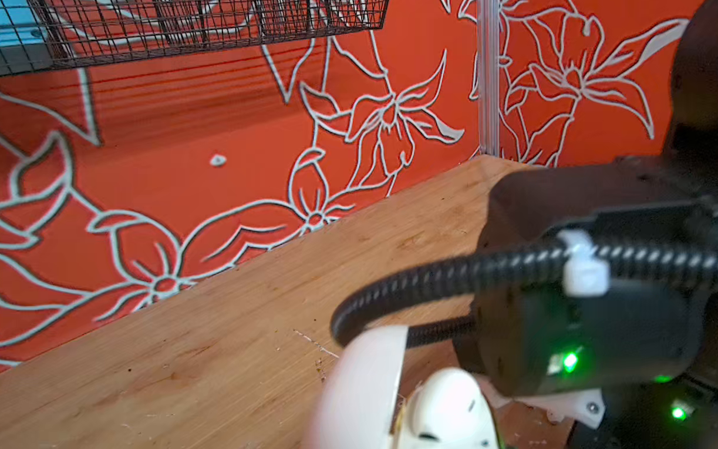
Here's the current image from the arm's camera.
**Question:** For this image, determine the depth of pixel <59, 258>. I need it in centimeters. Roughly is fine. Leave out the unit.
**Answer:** 55

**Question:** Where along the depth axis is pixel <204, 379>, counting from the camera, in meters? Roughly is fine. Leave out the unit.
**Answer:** 0.43

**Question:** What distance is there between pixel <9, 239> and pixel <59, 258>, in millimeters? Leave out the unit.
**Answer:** 45

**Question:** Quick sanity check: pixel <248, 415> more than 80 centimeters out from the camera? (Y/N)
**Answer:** N

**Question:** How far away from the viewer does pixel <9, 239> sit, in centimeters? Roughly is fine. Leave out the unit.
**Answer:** 52

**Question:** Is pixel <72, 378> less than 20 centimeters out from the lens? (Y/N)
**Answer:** N

